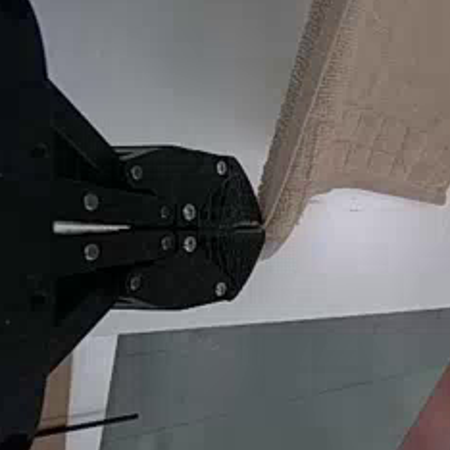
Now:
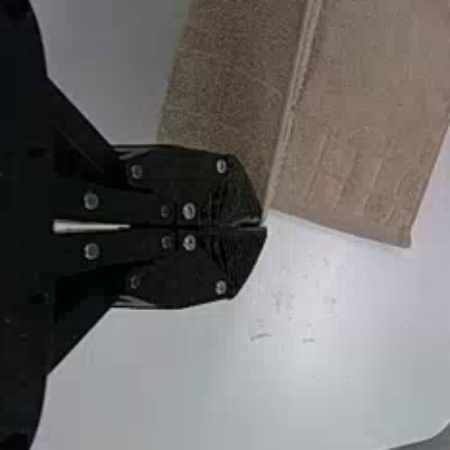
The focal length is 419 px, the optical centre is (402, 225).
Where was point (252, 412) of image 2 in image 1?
[304, 264]
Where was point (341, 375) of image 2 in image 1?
[379, 243]
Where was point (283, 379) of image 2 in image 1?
[330, 240]
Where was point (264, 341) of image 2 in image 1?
[315, 206]
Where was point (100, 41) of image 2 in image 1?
out of view
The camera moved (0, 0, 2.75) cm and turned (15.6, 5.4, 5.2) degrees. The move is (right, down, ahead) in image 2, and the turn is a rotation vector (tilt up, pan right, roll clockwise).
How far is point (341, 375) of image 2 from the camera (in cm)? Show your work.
Same point in image 1: (379, 243)
Lens distortion: small
Corrected for the turn = (379, 243) rotated by (-15.6, -5.4, -5.2) degrees = (344, 366)
Disparity in y = 366 − 375 = -9 px, too small to triangulate
Depth by eye ≈ 39.8 cm
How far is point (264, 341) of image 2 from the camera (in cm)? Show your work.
Same point in image 1: (315, 206)
Lens distortion: small
Corrected for the turn = (315, 206) rotated by (-15.6, -5.4, -5.2) degrees = (273, 333)
Disparity in x = 273 − 264 = 9 px, too small to triangulate
Depth by eye ≈ 33.1 cm
